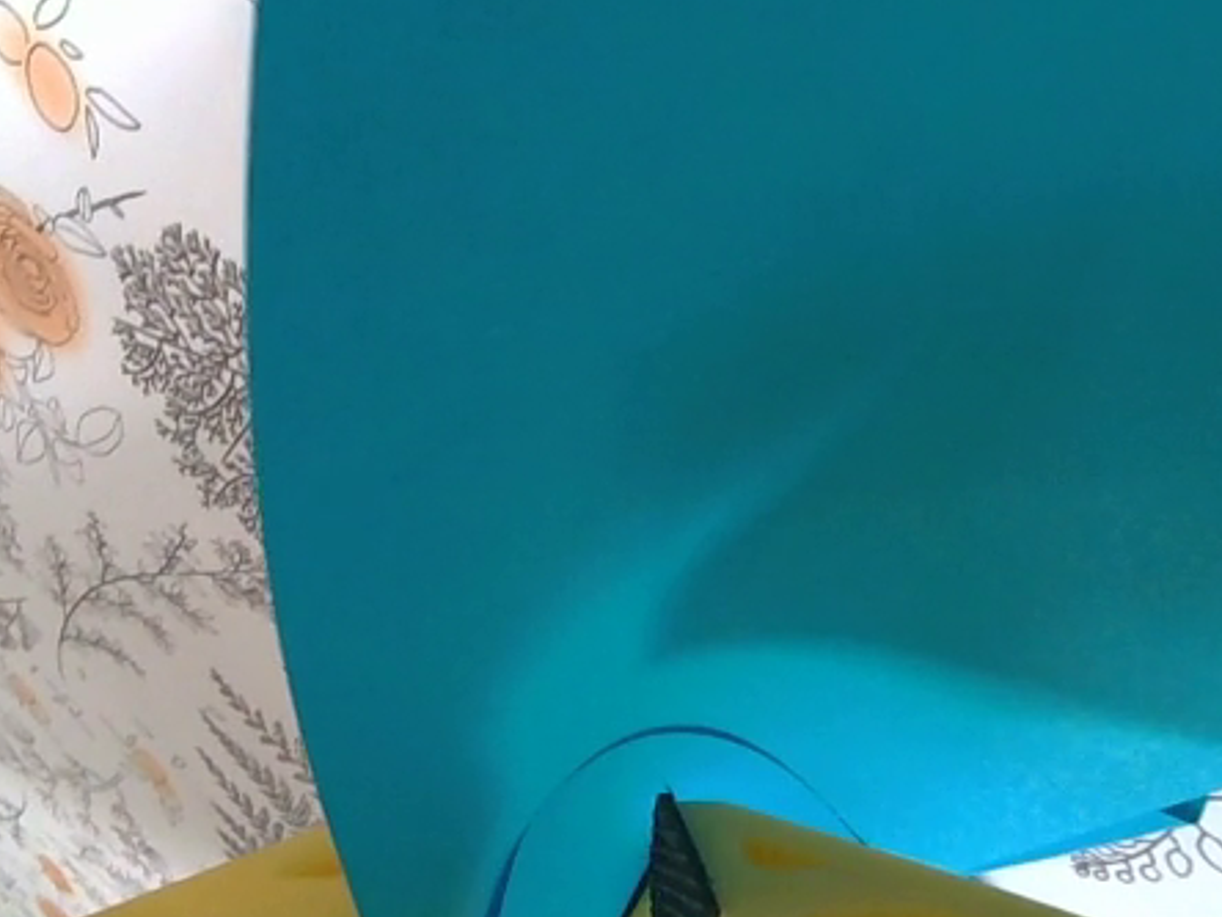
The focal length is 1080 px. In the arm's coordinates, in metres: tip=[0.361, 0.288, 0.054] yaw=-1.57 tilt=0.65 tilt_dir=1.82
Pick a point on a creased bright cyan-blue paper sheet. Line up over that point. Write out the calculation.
Creased bright cyan-blue paper sheet: pixel (832, 218)
Where the gripper would land: (658, 717)
Offset right in the image ~ 0.007 m
Offset up in the image ~ 0.050 m
Image right, in the arm's axes = (cos(yaw), sin(yaw)) = (cos(-1.57), sin(-1.57)) = (0.001, -1.000)
Image up, in the arm's axes = (-sin(yaw), cos(yaw)) = (1.000, 0.001)
Move = offset right * image right + offset up * image up = 0.007 * (0.001, -1.000) + 0.050 * (1.000, 0.001) = (0.050, -0.007) m
Target = tip + move = (0.361, 0.288) + (0.050, -0.007) = (0.411, 0.281) m
Length of the move = sqrt(0.050**2 + (-0.007)**2) = 0.050 m
Lined up to begin with (within 0.02 m)? 0.050 >= 0.02, so no
